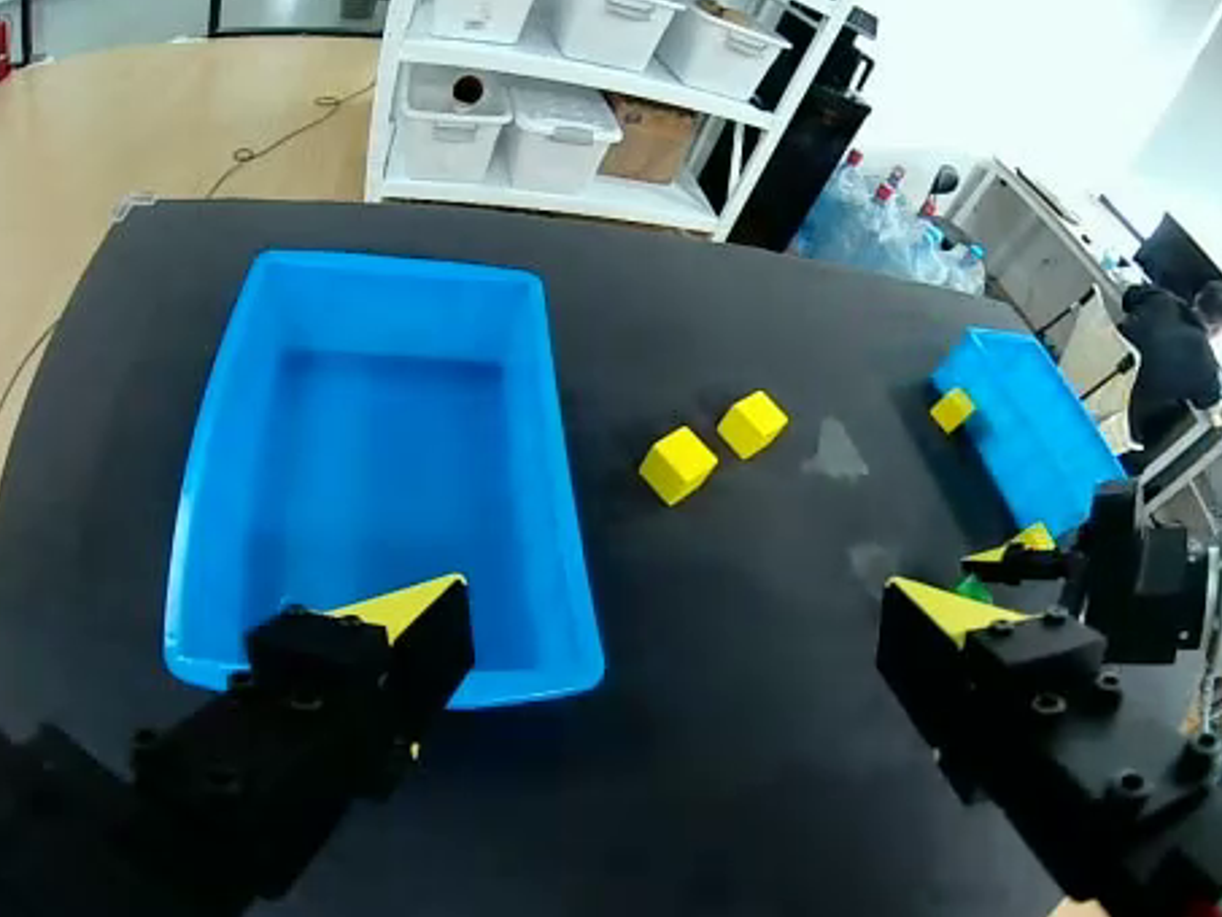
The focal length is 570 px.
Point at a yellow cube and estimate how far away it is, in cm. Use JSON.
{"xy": [681, 462], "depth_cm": 32.9}
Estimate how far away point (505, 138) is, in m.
1.492
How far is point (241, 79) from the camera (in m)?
1.669
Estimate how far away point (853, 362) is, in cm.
52.8
